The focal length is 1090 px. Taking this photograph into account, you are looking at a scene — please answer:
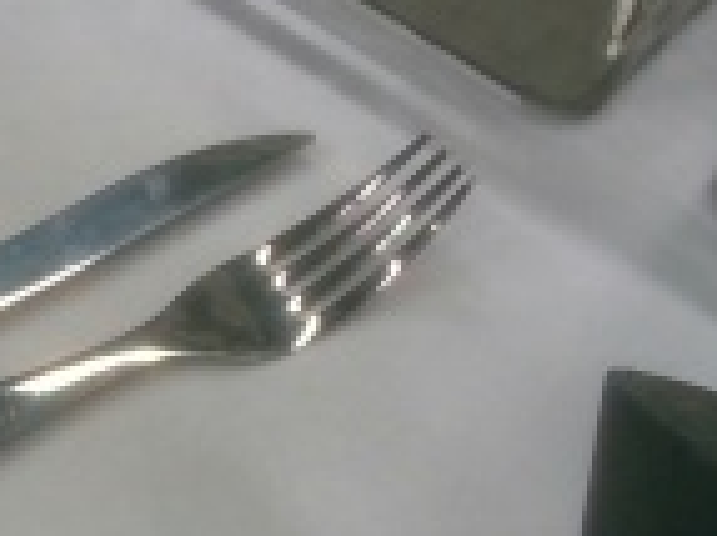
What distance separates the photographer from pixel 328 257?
0.225 metres

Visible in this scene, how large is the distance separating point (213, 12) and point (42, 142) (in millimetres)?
56

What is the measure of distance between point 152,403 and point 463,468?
0.058m

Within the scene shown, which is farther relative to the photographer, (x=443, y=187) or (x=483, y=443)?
(x=443, y=187)

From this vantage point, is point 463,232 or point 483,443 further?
point 463,232

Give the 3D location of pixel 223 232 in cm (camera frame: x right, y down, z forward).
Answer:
(-2.9, -0.7, 22.8)

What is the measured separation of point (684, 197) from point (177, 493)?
12.4 cm

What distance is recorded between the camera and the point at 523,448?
0.206 m

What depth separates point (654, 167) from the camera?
0.249 m

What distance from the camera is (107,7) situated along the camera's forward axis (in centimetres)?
26.5

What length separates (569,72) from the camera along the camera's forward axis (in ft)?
0.806

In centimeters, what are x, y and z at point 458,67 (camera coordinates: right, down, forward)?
(2.1, -4.5, 26.2)

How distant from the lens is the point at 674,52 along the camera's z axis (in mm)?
271

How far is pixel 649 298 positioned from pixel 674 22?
0.068 metres

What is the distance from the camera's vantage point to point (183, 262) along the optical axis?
22.3cm

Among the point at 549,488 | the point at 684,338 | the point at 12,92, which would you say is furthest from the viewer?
the point at 12,92

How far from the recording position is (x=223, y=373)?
209 mm

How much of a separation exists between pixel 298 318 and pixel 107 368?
39 millimetres

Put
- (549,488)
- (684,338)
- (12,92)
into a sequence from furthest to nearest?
(12,92) > (684,338) > (549,488)

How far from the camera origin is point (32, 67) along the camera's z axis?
0.251 metres

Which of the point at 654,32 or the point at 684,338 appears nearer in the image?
the point at 684,338

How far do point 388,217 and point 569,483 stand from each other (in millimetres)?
64

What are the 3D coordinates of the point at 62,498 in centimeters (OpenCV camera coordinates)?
(-5.3, 4.2, 19.0)
